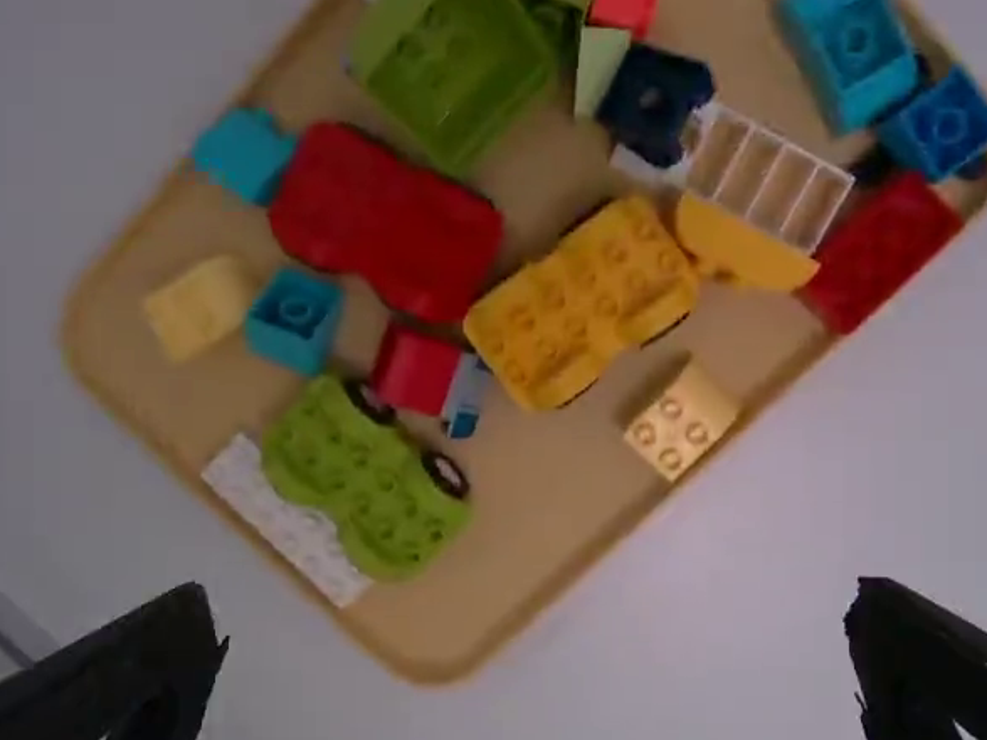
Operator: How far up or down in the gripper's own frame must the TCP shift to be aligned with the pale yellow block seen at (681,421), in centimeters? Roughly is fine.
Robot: Go 7cm down.
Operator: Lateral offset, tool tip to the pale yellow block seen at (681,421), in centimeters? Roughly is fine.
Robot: 7cm right.
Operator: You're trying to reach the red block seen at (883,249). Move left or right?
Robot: Pretty sure it's right.
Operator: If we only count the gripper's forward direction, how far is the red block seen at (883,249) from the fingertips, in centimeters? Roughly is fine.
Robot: Around 20cm forward.
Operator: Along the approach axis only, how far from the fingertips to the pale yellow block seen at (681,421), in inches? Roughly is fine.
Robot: Approximately 7in.
